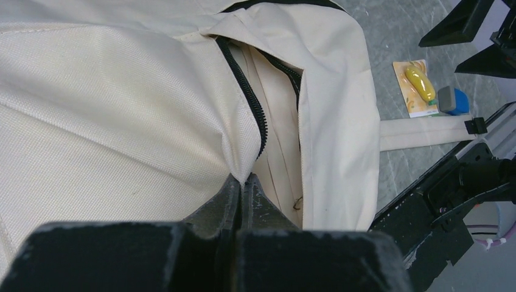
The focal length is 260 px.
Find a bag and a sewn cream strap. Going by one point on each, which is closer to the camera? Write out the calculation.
Bag: pixel (160, 90), depth ≈ 16.8 cm
Sewn cream strap: pixel (405, 133), depth ≈ 41.9 cm
Comparison: 16.8 < 41.9
Closer to the camera: bag
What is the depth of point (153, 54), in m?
0.167
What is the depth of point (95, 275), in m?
0.030
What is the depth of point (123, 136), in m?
0.166
